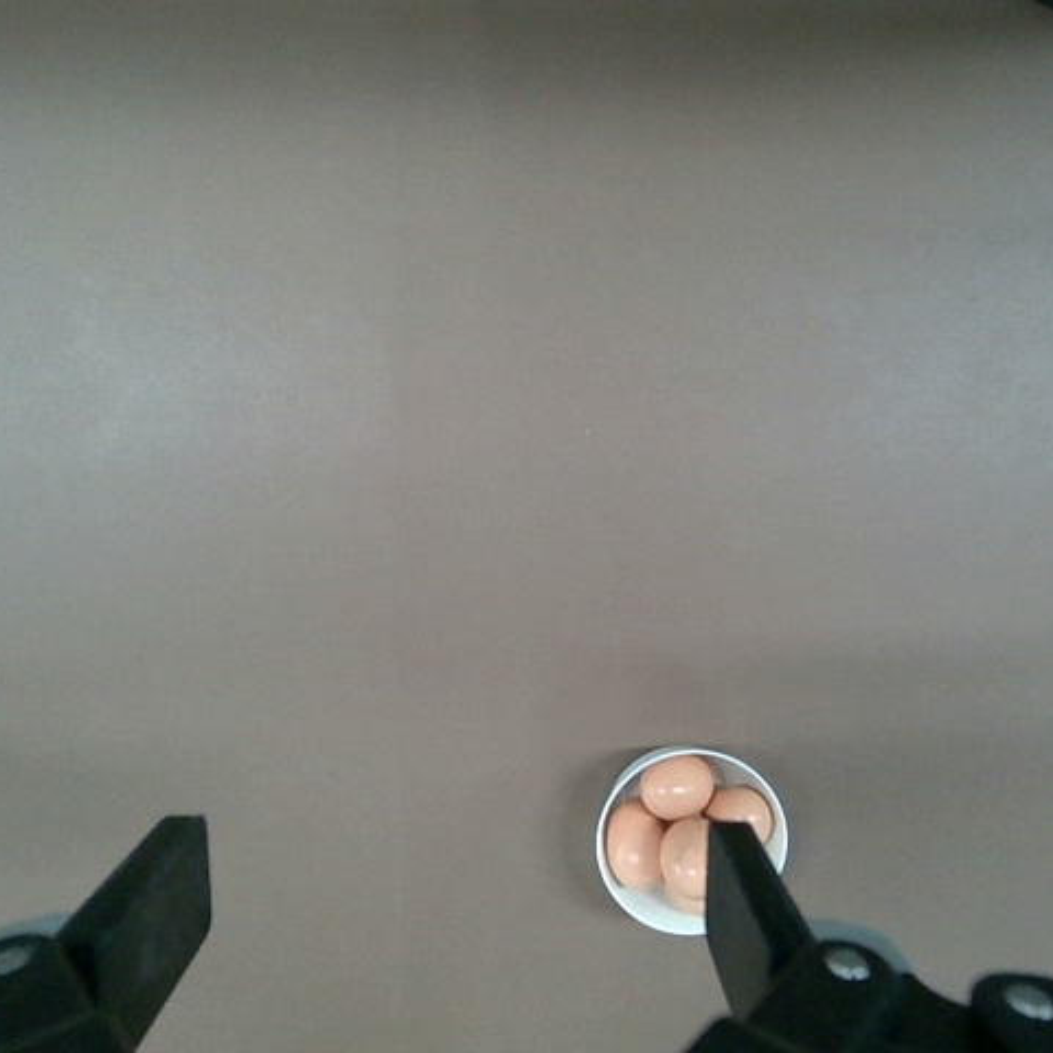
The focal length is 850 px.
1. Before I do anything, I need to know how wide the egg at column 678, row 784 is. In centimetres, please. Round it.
4
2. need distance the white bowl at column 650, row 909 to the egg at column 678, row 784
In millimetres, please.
83
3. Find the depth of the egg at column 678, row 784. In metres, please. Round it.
0.52
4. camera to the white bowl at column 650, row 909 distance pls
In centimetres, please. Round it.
53
